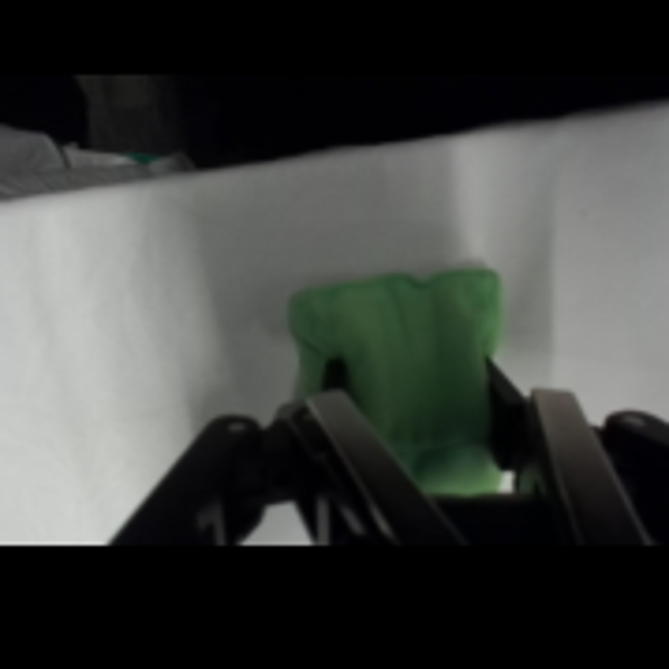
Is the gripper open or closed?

Open, with its fingers apart

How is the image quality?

The image is blurry and rather dim, with a dark background.

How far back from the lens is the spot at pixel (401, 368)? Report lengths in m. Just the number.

0.139

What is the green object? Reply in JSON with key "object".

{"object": "a soft, squarish green item, possibly a small cushion or beanbag"}

